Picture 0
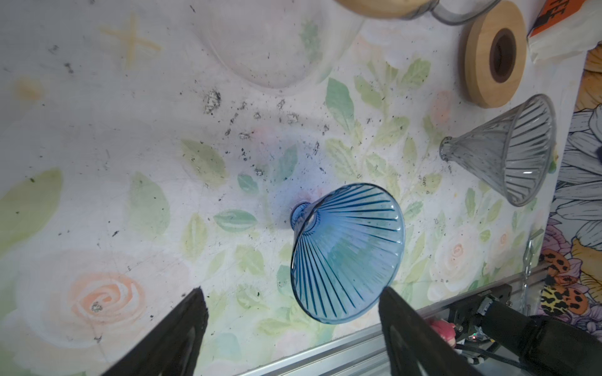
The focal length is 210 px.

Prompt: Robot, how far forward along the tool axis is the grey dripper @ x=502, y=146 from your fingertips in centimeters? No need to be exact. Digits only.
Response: 13

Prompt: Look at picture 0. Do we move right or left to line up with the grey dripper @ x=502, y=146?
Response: right

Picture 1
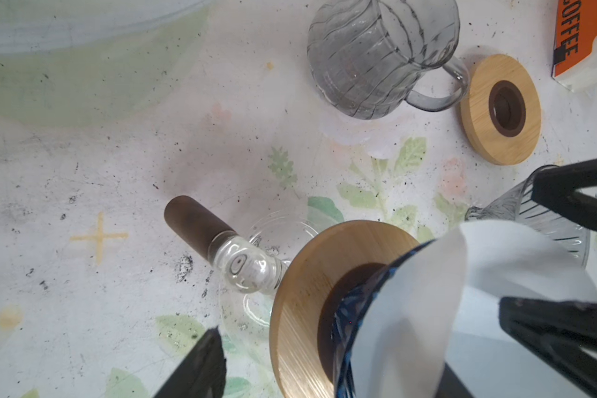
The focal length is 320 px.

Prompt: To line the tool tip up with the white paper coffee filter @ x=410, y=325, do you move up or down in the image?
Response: up

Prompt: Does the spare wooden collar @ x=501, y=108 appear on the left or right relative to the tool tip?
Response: right

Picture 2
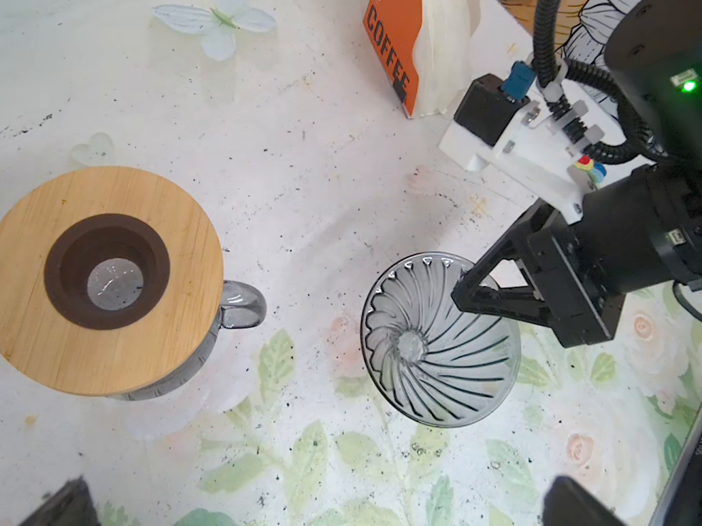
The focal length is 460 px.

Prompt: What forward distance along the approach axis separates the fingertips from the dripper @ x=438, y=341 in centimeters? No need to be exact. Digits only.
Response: 22

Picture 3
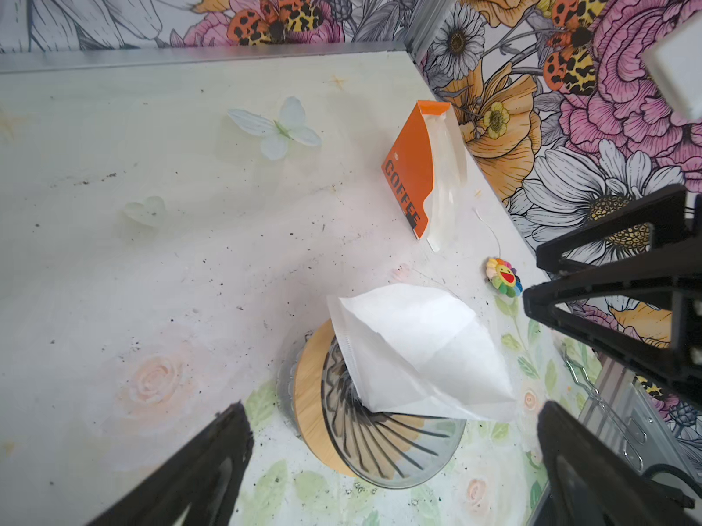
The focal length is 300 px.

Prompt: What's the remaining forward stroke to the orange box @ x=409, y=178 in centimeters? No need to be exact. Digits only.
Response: 36

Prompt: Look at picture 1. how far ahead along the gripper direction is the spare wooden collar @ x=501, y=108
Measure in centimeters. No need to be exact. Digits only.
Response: 29

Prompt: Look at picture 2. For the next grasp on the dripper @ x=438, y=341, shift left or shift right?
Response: right

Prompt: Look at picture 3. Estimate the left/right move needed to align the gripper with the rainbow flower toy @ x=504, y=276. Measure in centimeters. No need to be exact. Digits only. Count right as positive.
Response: 19

